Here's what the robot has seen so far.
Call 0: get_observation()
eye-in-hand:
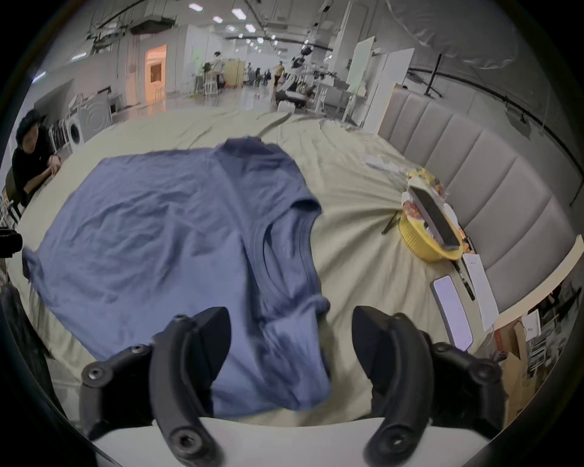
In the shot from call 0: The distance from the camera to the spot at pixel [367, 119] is 2.603 m.
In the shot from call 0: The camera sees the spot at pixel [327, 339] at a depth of 0.174 m.
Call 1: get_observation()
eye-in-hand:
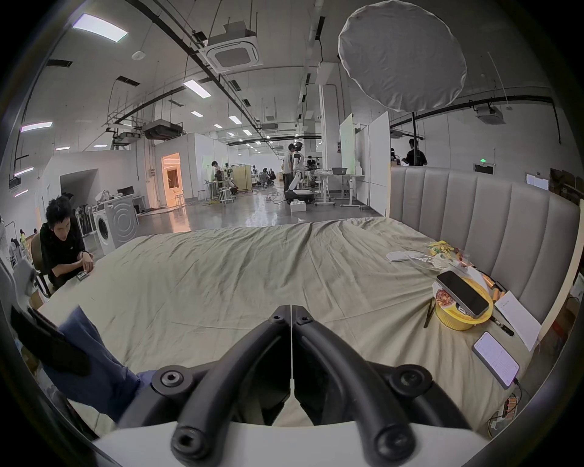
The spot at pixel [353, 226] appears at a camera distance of 0.937 m.
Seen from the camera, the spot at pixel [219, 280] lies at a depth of 0.512 m.
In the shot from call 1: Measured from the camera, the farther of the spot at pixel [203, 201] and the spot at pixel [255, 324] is the spot at pixel [203, 201].
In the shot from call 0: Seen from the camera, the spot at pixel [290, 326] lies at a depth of 0.170 m.
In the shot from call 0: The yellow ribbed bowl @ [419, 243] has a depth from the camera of 0.277 m.
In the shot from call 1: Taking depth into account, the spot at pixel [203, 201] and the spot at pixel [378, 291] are 6.850 m apart.
